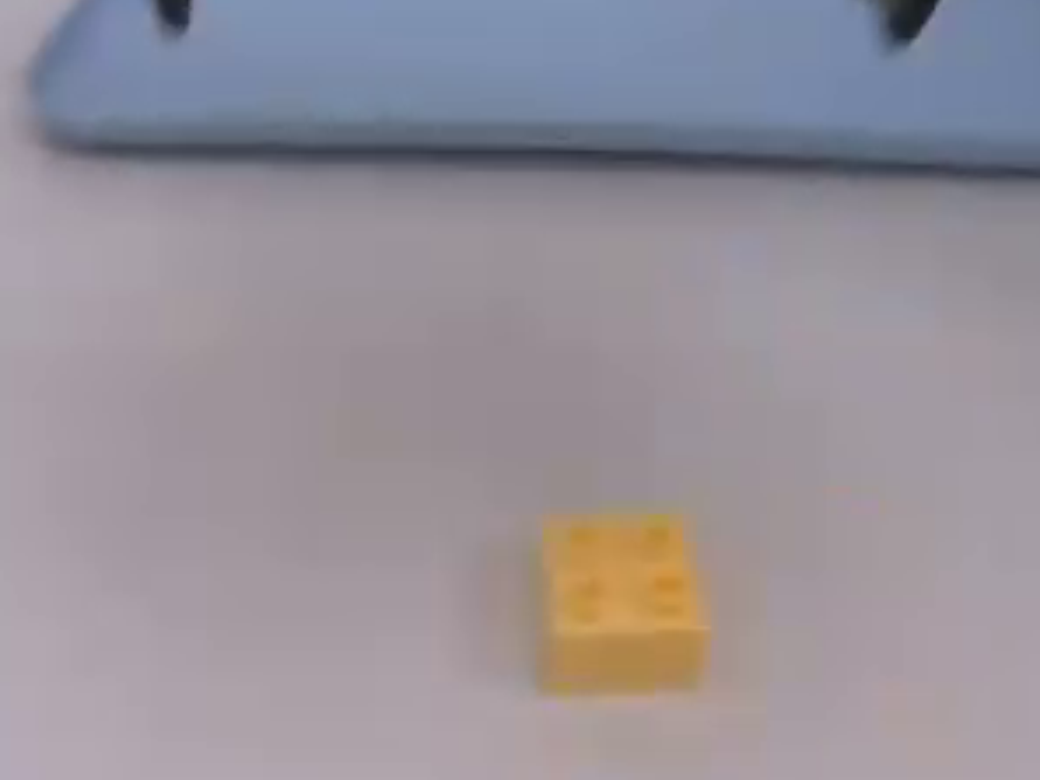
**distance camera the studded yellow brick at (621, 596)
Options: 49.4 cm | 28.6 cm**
28.6 cm

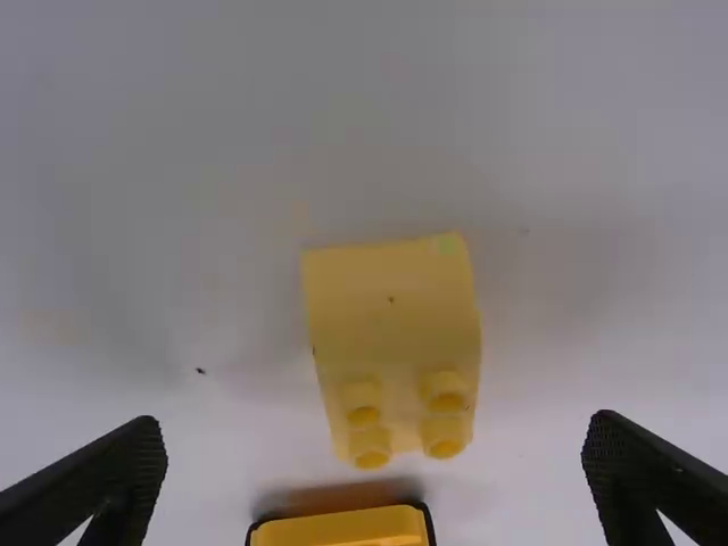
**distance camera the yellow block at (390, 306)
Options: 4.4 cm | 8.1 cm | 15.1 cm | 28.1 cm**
8.1 cm

